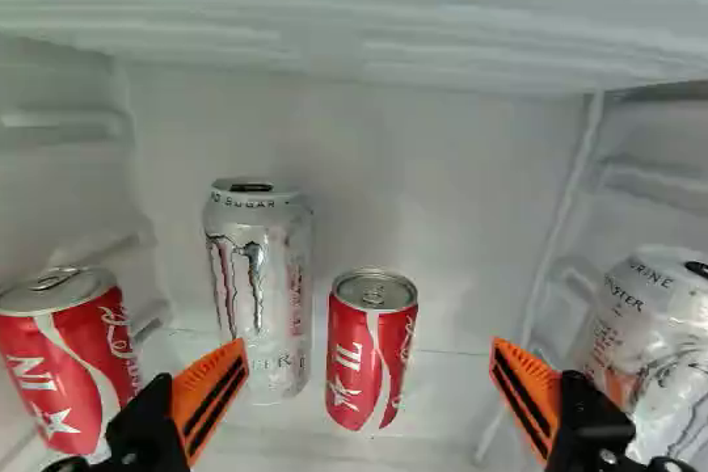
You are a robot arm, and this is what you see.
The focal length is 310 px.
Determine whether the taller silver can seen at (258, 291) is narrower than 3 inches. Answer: Yes.
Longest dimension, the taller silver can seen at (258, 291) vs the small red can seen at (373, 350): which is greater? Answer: The taller silver can.
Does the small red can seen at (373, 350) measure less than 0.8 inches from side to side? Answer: No.
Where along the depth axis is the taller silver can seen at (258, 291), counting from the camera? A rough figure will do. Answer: 7 inches.
